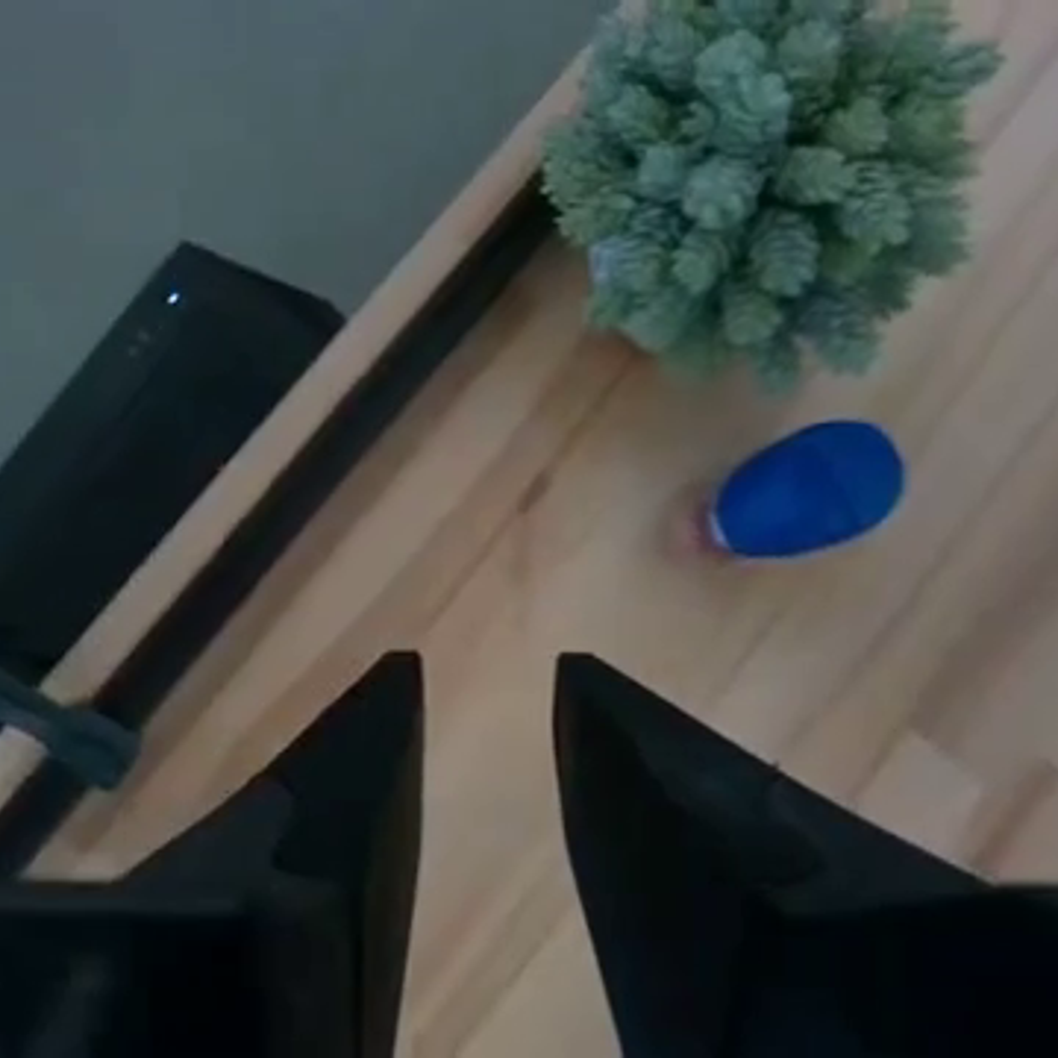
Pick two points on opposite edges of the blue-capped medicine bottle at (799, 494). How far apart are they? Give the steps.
Real size ≈ 4.2 cm
Edge pixels: (779, 439), (821, 552)
Apparent size = √((821 - 779)² + (552 - 439)²) = 121 px
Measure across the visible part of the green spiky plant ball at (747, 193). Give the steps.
Real size ≈ 13.5 cm
Edge pixels: (548, 193), (962, 193)
Apparent size = 962 - 548 = 414 px
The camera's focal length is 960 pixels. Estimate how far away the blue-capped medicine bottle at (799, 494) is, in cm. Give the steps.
Distance = focal length · real size / apparent size = 960 · 4.2 / 121 = 33.3 cm
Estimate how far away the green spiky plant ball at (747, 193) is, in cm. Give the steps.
Distance = focal length · real size / apparent size = 960 · 13.5 / 414 = 31.3 cm
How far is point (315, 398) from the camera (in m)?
0.393
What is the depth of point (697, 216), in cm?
28.9
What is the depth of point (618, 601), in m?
0.402
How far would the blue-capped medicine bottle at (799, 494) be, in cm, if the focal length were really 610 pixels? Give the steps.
Distance = focal length · real size / apparent size = 610 · 4.2 / 121 = 21.2 cm
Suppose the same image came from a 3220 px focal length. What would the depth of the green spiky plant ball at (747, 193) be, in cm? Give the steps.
Distance = focal length · real size / apparent size = 3220 · 13.5 / 414 = 105.0 cm
